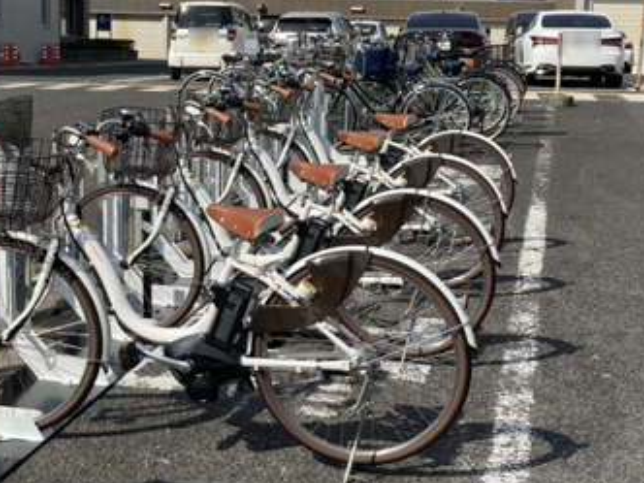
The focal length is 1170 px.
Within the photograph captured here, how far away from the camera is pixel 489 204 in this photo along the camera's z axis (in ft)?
22.1

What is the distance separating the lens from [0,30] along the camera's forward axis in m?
33.3

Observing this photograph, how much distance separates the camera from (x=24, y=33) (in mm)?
35292

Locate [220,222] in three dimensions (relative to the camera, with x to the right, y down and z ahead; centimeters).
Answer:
(-36, -7, 410)

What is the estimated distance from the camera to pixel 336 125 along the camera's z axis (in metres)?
9.24

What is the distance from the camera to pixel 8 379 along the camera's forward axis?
4.58 meters

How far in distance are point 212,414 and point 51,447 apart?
69 cm

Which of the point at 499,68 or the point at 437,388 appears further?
the point at 499,68

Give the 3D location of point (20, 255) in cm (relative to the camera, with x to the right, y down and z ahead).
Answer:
(-111, 5, 422)

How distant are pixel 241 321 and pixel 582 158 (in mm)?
9196

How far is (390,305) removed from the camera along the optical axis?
4.42 meters

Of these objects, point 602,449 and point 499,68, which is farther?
point 499,68

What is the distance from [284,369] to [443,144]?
381cm

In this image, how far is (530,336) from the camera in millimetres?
5763

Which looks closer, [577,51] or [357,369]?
[357,369]

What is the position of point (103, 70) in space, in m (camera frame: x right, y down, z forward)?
(-5.83, -4.57, 30.90)

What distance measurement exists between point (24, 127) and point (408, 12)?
62.2m

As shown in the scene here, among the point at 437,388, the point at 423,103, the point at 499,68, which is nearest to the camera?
the point at 437,388

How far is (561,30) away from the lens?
71.2ft

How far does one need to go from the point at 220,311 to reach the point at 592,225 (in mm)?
5278

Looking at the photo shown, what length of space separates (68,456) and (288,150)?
320cm

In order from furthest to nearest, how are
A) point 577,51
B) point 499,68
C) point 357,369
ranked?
point 577,51
point 499,68
point 357,369

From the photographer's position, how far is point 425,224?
5529 millimetres
